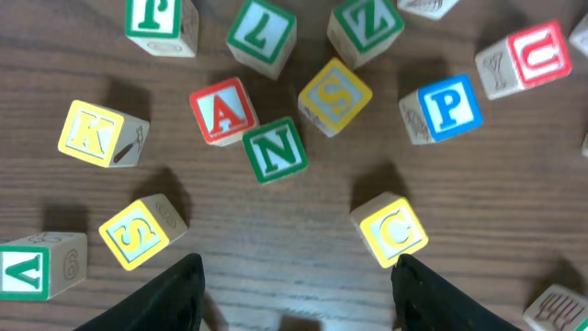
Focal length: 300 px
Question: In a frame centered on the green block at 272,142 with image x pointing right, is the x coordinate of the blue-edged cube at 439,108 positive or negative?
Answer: Positive.

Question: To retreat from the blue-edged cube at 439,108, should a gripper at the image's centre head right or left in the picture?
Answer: Left.

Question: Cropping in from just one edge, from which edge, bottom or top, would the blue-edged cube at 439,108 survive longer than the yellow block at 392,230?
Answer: Bottom.

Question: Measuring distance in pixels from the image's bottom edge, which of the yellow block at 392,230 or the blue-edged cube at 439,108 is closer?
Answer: The yellow block.

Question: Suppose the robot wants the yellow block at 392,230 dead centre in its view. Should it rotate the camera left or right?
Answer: Right.

